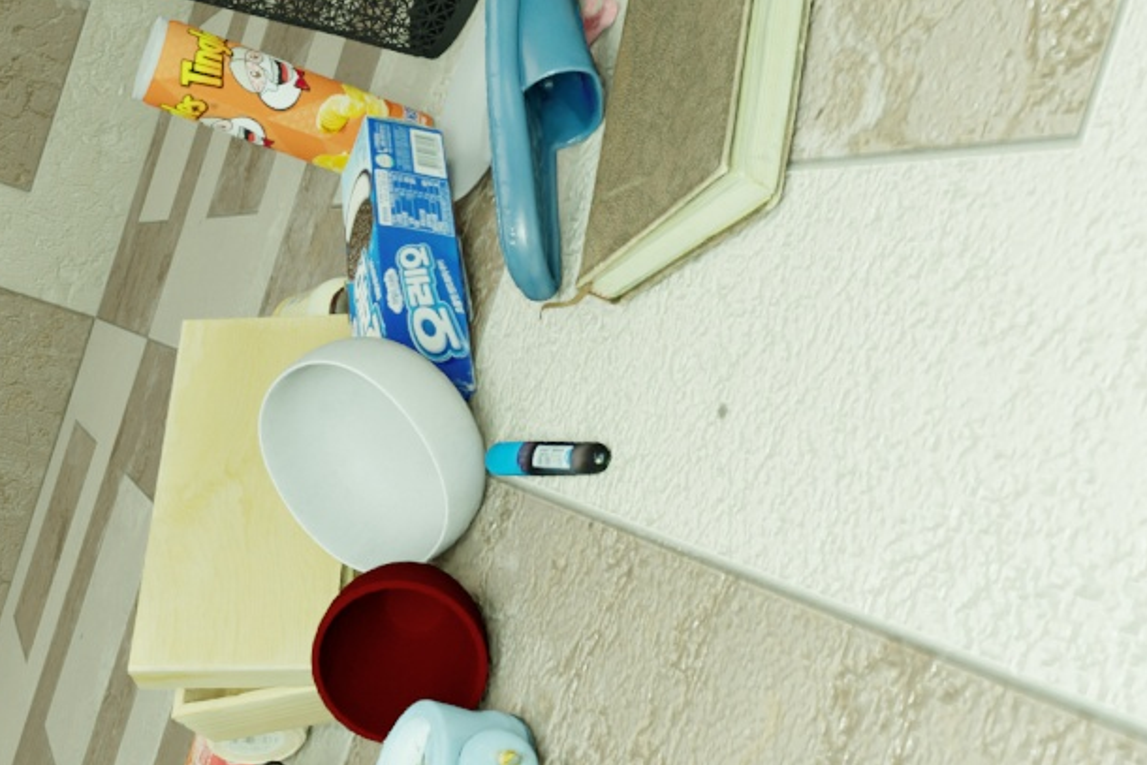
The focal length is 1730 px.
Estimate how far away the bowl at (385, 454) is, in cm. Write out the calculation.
Edge pixels: (365, 337), (365, 572)
Real size across the line of sight ≈ 13.0 cm
Size in pixels = 572 - 337 = 235 px
Depth = focal length · real size / size in pixels = 1730 · 13.0 / 235 = 95.7 cm
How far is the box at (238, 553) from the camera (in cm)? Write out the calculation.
Edge pixels: (276, 315), (222, 739)
Real size across the line of sight ≈ 26.0 cm
Size in pixels = √((276 - 222)² + (739 - 315)²) = 427 px
Depth = focal length · real size / size in pixels = 1730 · 26.0 / 427 = 105.3 cm
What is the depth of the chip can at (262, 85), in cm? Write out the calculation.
Edge pixels: (155, 24), (432, 125)
Real size across the line of sight ≈ 21.3 cm
Size in pixels = √((432 - 155)² + (125 - 24)²) = 295 px
Depth = focal length · real size / size in pixels = 1730 · 21.3 / 295 = 124.9 cm
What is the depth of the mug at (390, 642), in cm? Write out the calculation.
Edge pixels: (311, 652), (491, 652)
Real size across the line of sight ≈ 9.2 cm
Size in pixels = 491 - 311 = 180 px
Depth = focal length · real size / size in pixels = 1730 · 9.2 / 180 = 88.4 cm
